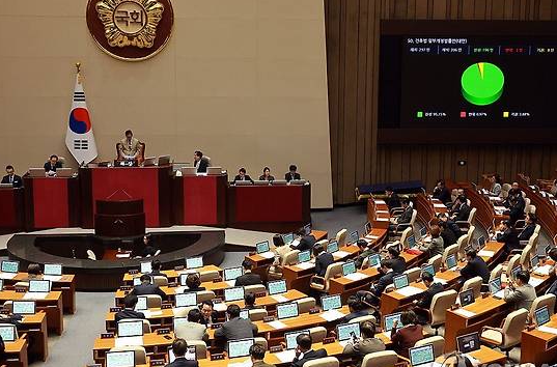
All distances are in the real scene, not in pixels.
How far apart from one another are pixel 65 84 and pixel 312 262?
29.1 feet

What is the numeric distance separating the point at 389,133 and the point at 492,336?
11082 millimetres

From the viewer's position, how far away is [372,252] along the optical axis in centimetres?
1328

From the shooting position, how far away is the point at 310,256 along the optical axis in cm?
1366

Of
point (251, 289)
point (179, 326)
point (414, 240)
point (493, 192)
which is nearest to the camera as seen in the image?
point (179, 326)

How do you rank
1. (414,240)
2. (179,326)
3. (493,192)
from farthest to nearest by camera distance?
(493,192), (414,240), (179,326)

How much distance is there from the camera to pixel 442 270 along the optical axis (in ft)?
42.0

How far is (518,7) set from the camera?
20549 millimetres

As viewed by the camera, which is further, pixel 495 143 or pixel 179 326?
pixel 495 143

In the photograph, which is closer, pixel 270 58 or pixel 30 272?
pixel 30 272

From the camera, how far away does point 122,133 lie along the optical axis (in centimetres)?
1922

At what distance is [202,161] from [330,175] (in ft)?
12.7

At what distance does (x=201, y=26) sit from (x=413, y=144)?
653 centimetres

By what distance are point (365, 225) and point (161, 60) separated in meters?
6.48

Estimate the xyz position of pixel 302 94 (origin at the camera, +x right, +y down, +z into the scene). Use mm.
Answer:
(609, -2261, 19466)

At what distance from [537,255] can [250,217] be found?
656 centimetres

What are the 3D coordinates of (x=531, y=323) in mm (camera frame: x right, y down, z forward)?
(3254, 1808, 9737)

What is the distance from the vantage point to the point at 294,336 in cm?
890

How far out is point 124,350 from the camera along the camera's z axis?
325 inches

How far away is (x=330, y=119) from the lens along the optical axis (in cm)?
2058

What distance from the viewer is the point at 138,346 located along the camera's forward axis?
8.62 m

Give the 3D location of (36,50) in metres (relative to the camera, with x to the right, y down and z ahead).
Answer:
(-5.87, -3.24, 18.75)

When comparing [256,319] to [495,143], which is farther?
[495,143]
